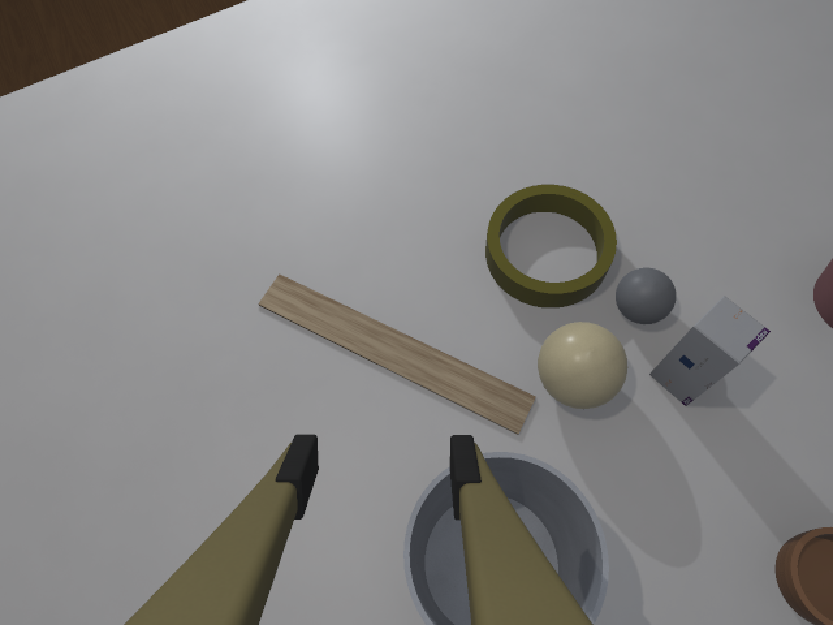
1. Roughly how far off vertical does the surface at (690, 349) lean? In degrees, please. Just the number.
0
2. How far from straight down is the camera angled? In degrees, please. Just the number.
25
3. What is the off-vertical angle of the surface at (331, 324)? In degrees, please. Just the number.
90
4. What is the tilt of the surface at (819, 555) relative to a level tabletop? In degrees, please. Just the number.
0
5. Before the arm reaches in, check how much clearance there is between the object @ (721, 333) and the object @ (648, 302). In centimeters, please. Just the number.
1.9
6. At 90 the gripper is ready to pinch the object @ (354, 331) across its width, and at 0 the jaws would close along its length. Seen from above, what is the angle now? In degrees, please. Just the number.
28
